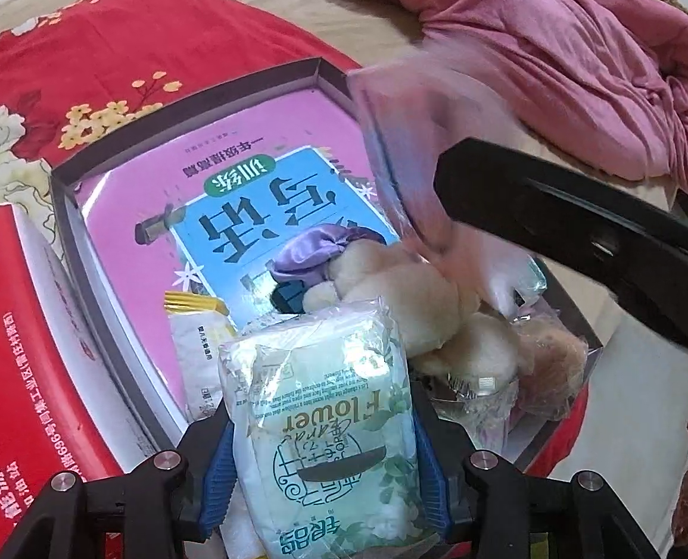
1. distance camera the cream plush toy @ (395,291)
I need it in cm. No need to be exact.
14 centimeters
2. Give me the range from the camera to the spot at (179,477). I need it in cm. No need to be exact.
7 centimeters
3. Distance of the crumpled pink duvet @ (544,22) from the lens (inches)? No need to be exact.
11 inches
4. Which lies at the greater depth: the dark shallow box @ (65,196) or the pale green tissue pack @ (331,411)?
the dark shallow box
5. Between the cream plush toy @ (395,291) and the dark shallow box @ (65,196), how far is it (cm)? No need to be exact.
21 centimeters
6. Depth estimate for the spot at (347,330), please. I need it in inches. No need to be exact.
4 inches
